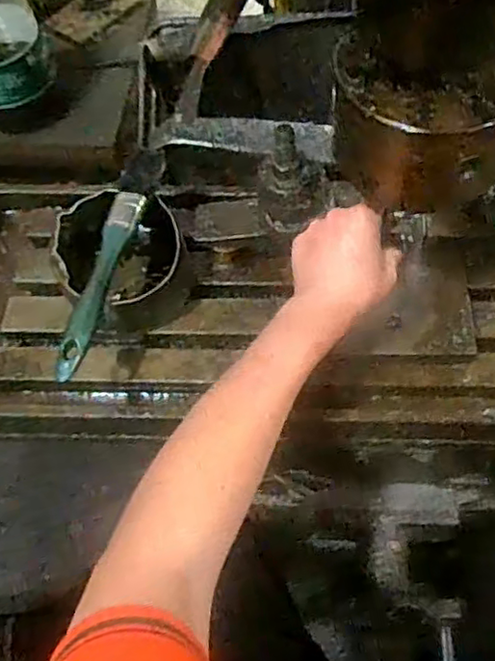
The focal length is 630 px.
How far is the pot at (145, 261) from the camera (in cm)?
54.1
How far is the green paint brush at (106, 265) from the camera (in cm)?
49.1
